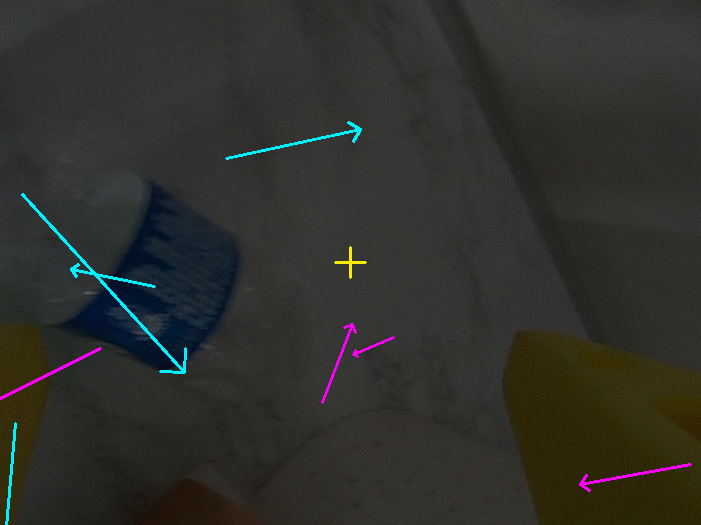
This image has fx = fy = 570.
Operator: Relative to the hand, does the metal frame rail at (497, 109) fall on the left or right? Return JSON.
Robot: {"result": "right"}
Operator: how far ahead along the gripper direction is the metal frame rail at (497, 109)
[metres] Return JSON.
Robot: {"result_m": 0.297}
